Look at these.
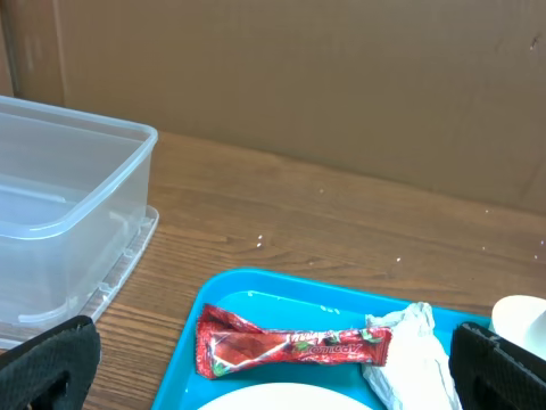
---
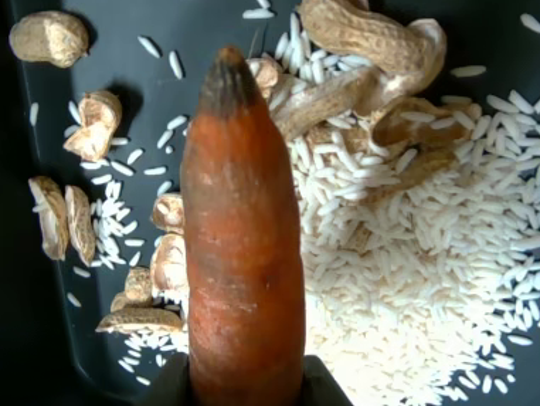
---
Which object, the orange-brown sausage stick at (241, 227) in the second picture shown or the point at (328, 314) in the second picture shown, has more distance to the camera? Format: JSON {"result": "point at (328, 314) in the second picture shown"}
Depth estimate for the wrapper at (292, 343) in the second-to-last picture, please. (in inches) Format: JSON {"result_in": 9.7}
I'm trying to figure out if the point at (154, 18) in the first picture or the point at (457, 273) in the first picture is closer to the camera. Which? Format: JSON {"result": "point at (457, 273) in the first picture"}
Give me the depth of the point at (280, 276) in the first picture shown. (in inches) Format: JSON {"result_in": 13.3}
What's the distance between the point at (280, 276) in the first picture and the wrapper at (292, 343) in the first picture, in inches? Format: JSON {"result_in": 3.7}
